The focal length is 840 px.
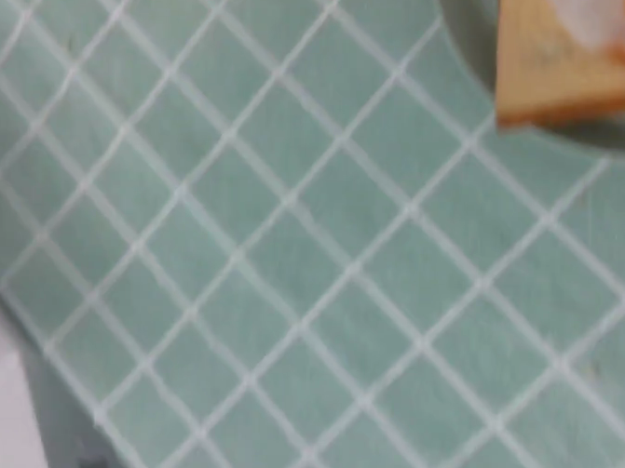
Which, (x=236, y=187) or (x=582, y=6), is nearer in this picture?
(x=582, y=6)

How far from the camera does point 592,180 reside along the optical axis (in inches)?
13.18

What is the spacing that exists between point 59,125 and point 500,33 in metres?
0.269

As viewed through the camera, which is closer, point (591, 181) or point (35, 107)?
point (591, 181)

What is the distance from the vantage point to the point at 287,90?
0.413 metres

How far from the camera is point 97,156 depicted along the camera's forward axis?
1.557 ft

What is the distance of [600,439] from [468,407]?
0.190 ft

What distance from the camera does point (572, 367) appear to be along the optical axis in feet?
1.105

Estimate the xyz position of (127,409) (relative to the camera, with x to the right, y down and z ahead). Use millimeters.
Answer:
(-97, 93, 455)

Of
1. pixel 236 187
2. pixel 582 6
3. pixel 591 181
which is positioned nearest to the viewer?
pixel 582 6

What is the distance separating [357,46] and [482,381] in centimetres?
16.3

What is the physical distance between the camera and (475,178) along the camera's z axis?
36.1cm

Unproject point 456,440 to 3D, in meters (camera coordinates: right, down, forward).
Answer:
(0.063, 0.091, 0.361)

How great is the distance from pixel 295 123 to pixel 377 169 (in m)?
0.050

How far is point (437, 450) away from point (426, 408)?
0.019 meters

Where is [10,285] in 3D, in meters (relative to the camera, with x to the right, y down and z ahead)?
(-0.170, 0.030, 0.503)

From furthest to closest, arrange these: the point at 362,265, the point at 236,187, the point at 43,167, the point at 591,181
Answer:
the point at 43,167 > the point at 236,187 > the point at 362,265 > the point at 591,181

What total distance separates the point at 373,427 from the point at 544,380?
3.31 inches

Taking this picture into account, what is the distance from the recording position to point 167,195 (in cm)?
44.9

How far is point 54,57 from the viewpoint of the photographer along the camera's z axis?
1.619 feet

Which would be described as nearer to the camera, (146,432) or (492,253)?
(492,253)

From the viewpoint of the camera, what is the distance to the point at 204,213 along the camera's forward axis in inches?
17.16

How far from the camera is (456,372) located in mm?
363
